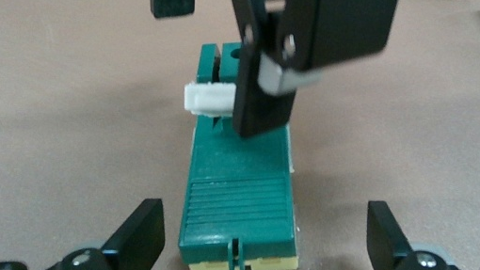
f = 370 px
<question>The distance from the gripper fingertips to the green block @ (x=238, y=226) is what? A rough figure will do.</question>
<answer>0.03 m</answer>
